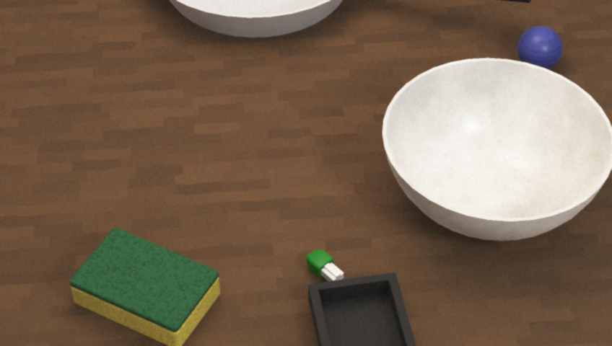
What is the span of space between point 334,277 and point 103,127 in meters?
0.28

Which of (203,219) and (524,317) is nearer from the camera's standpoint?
(524,317)

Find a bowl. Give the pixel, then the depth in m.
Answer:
(497, 147), 1.119 m

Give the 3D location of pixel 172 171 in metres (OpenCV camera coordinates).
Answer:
(-0.120, -0.001, 1.110)

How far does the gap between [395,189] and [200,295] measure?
216 mm

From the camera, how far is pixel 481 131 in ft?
3.68

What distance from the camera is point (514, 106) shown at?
1115 mm

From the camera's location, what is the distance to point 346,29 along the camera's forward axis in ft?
4.08

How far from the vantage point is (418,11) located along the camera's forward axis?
1264 mm

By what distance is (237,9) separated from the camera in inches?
49.67

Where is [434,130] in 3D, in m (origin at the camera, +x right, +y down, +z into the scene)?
(0.115, -0.038, 1.109)

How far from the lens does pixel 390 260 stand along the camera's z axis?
1039mm

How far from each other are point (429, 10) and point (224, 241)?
0.36 m

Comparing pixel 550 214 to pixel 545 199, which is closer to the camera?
pixel 550 214

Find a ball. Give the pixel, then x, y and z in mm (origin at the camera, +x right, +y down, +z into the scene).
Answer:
(540, 47), at (220, -119, 1171)

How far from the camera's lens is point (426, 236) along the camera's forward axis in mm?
1056

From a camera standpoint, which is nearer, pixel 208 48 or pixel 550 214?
pixel 550 214

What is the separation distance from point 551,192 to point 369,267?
0.18 metres

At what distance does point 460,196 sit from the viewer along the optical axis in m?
1.08
